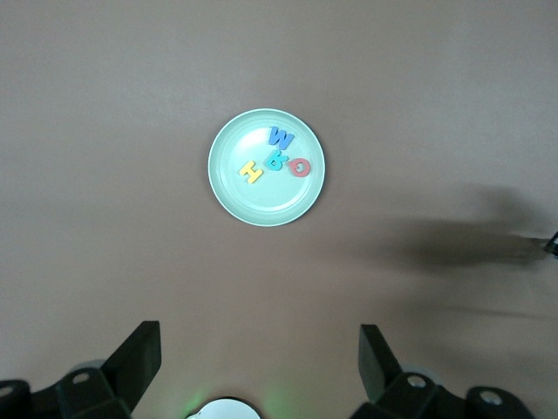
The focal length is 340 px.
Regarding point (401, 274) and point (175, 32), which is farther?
point (401, 274)

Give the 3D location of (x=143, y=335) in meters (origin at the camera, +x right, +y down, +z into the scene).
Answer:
(-0.055, 0.049, 0.134)

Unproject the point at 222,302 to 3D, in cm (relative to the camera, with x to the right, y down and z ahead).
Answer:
(-11.5, 17.4, 66.0)

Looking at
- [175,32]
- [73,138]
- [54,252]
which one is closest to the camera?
[175,32]

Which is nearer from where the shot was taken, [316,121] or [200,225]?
[316,121]

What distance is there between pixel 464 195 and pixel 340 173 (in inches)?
8.67

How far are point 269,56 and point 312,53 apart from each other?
71 millimetres

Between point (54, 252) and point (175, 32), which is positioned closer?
point (175, 32)

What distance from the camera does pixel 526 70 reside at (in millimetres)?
543

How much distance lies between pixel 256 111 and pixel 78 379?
50.4cm

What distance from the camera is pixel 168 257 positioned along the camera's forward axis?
2.121 ft

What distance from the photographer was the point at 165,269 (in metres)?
0.652

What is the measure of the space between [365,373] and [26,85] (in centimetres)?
72.6

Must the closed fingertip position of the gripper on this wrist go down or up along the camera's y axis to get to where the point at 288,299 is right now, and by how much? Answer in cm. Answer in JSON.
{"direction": "down", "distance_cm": 10.4}

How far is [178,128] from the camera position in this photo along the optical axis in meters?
0.594

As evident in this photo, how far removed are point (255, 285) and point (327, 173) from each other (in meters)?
0.250

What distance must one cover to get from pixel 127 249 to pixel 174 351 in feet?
0.759

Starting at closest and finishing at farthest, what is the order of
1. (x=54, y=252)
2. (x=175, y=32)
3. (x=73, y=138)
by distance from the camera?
(x=175, y=32) → (x=73, y=138) → (x=54, y=252)

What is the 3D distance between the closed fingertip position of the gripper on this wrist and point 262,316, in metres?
0.516

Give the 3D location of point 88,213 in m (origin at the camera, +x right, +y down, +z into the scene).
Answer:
(-0.367, 0.000, 0.637)

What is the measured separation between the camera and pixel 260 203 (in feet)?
1.991

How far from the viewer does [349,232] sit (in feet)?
2.017

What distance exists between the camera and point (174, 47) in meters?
0.565

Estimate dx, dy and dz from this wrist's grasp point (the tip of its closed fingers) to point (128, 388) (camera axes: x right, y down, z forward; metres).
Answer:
(-0.045, 0.001, -0.044)

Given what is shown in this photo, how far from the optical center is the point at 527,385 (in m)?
0.655

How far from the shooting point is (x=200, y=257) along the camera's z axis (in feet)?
2.108

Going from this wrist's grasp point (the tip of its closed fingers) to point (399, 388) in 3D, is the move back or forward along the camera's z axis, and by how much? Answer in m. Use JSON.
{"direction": "back", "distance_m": 0.062}
